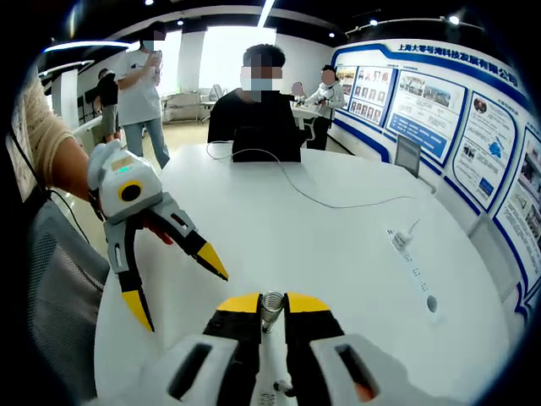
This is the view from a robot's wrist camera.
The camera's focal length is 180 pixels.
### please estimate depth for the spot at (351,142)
9.8 ft

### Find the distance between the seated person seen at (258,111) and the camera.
2.5 ft

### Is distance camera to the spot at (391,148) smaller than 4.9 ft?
no

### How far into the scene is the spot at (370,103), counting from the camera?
7.5 ft

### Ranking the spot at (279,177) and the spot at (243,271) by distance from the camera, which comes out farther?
the spot at (279,177)

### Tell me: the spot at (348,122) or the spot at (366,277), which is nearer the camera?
the spot at (366,277)

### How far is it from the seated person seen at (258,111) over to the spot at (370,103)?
8.6 ft

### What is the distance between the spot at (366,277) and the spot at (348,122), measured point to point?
11.6 ft

